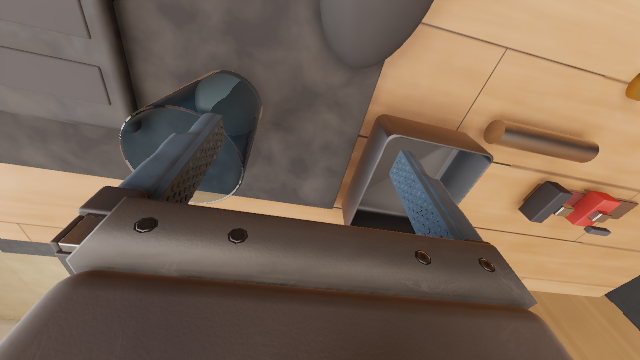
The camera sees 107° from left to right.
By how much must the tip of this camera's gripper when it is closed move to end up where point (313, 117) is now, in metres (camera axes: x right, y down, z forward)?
(-0.003, -0.046, 0.104)

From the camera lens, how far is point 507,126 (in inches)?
10.16

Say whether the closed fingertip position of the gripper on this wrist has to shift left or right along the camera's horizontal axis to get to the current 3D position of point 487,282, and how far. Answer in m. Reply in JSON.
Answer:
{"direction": "right", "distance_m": 0.050}

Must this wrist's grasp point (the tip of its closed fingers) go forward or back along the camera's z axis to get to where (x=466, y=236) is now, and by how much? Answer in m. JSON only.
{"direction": "back", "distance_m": 0.054}

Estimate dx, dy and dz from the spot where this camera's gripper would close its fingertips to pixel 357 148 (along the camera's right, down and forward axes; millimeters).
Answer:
(50, -18, 143)

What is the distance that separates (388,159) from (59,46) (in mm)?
329

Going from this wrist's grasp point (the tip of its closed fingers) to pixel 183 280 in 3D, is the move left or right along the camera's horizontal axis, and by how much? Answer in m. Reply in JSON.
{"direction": "left", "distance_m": 0.024}

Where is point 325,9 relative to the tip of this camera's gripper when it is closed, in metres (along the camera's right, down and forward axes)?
(0.008, -0.109, 0.030)

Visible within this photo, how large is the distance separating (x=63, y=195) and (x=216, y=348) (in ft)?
1.434

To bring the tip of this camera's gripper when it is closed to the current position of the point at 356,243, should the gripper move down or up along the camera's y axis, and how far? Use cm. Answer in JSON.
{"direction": "down", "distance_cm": 3.9}

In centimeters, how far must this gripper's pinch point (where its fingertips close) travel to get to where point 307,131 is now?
11.9

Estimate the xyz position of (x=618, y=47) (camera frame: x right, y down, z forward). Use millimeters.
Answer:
(296, -131, 235)

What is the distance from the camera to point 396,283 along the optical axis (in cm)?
5.8

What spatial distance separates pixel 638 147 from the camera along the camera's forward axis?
0.307 meters

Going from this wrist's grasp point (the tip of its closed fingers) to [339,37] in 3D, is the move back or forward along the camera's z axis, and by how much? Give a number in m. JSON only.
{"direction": "forward", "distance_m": 0.037}

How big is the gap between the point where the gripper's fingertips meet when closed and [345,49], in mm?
99

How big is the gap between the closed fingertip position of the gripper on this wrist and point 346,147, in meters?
0.134

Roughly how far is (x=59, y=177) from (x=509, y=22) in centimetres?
53.7

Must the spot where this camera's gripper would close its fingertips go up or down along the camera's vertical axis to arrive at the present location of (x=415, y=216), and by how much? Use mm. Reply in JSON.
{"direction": "down", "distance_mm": 40}

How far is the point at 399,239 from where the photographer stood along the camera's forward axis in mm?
70
